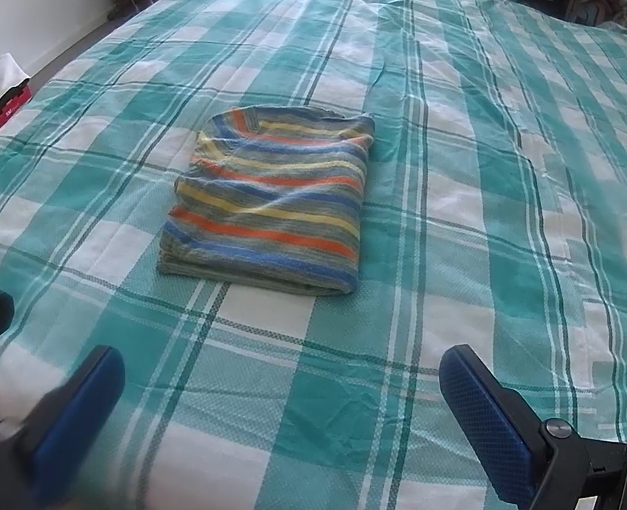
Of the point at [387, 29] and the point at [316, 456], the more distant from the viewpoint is the point at [387, 29].
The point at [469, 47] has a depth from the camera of 73 centimetres.
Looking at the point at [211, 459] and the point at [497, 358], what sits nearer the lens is the point at [211, 459].
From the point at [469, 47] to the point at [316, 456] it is 87 centimetres.
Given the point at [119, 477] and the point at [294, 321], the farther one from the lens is the point at [294, 321].
